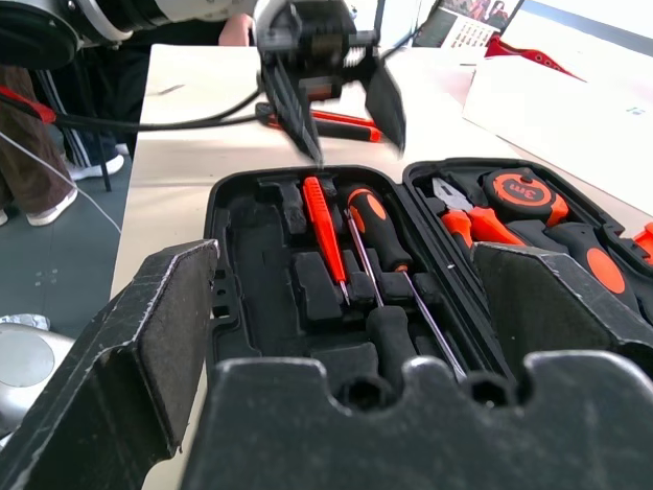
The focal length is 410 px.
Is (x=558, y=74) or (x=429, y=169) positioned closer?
(x=429, y=169)

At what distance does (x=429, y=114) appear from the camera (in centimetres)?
50.7

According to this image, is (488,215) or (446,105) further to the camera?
(446,105)

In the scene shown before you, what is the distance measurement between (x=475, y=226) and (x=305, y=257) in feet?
0.419

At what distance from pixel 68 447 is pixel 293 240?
0.231 meters

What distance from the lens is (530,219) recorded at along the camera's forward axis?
308 mm

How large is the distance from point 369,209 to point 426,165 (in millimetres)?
85

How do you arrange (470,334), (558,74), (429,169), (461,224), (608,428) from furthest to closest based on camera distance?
(558,74)
(429,169)
(461,224)
(470,334)
(608,428)

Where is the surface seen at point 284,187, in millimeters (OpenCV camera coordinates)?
(-31, -44, 311)

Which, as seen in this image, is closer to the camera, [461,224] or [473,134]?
[461,224]

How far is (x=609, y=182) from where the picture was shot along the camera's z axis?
1.294 feet

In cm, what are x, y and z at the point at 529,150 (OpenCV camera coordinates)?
(21.9, -10.2, 44.8)

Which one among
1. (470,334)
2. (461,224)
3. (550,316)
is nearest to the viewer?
(550,316)

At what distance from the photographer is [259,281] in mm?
255

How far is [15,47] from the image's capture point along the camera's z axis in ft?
0.895

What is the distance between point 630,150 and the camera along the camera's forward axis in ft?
1.230

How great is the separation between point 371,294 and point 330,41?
0.153 m

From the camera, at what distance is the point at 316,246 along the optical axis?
28.5cm

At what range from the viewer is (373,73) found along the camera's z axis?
0.925 feet

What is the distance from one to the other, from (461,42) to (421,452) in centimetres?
112.0

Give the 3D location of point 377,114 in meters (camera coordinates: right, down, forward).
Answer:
(0.036, -0.093, 0.292)

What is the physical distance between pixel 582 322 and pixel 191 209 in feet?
0.979

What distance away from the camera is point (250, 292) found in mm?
247
